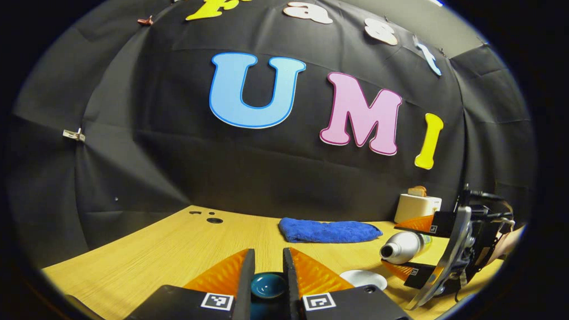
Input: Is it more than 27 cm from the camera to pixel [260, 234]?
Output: yes
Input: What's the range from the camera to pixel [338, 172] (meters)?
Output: It's about 0.66 m away.
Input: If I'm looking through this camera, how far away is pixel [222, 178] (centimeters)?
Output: Looks like 62 cm.
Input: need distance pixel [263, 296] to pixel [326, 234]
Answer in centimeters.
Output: Straight line: 45 cm.
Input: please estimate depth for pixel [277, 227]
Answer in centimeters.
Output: Somewhere near 57 cm.
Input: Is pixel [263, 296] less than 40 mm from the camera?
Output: no
